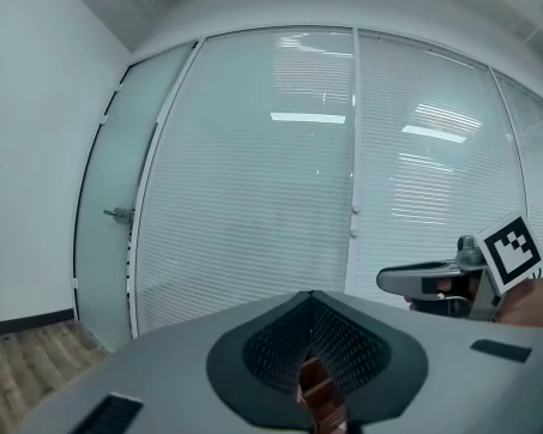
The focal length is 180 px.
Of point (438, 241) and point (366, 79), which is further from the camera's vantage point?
point (366, 79)

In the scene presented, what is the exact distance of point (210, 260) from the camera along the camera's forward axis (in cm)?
81.0

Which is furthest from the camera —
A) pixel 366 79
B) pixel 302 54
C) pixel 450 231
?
pixel 302 54

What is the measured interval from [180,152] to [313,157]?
2.284ft

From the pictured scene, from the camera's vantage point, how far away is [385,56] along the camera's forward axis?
27.26 inches

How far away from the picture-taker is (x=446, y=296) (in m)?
0.143

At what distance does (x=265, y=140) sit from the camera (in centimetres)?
79.9

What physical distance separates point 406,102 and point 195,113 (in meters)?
1.137

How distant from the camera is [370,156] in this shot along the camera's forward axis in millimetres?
674

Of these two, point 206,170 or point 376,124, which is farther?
point 206,170

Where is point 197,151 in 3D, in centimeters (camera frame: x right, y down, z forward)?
(-38.6, -32.5, 88.7)

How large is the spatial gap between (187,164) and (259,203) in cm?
44.7

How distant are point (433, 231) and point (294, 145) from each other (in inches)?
28.58

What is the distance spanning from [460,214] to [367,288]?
22.13 inches

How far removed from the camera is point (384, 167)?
656 millimetres

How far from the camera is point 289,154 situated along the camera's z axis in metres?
0.764

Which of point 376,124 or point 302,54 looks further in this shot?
point 302,54

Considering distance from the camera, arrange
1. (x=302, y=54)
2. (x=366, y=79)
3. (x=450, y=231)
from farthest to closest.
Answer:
(x=302, y=54) > (x=366, y=79) > (x=450, y=231)

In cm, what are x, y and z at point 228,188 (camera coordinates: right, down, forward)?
(-19.6, -12.5, 82.0)

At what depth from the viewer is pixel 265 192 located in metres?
0.774

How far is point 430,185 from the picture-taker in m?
0.594

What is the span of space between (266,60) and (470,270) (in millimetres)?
1253

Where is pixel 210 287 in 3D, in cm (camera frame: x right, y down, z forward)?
(-28.1, 31.4, 80.0)
